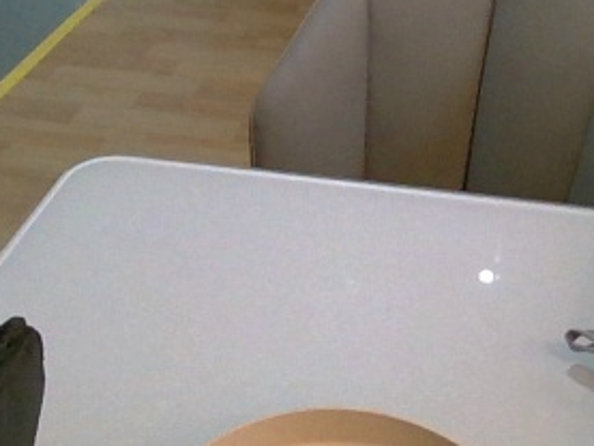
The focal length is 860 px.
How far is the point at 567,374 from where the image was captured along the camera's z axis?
0.60 metres

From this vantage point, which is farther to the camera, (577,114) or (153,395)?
(577,114)

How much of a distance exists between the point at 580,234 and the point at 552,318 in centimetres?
13.1

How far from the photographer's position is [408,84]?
0.87 meters

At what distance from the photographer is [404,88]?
2.854 feet

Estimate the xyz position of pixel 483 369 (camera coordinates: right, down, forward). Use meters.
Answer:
(0.131, 0.102, 0.602)

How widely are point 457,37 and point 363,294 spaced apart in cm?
31.8

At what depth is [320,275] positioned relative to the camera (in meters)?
0.70

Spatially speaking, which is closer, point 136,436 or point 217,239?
point 136,436

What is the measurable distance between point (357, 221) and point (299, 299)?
134 millimetres

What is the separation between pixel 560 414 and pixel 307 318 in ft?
0.64

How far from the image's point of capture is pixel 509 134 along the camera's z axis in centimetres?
88.6

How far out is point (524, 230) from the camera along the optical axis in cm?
76.0

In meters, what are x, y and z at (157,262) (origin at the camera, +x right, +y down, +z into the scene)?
(-0.114, 0.032, 0.711)

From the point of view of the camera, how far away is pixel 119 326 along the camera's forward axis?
25.33 inches

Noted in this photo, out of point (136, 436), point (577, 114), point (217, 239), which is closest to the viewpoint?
point (136, 436)

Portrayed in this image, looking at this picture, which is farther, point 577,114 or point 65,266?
point 577,114

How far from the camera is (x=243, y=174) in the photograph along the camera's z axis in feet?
2.79

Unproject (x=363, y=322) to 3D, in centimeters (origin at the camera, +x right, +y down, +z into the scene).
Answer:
(5.0, 7.4, 64.7)

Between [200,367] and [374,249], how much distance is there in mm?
199

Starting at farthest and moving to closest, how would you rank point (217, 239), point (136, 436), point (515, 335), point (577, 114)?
1. point (577, 114)
2. point (217, 239)
3. point (515, 335)
4. point (136, 436)

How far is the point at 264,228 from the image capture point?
2.503 ft

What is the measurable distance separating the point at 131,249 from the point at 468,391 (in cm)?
30.5
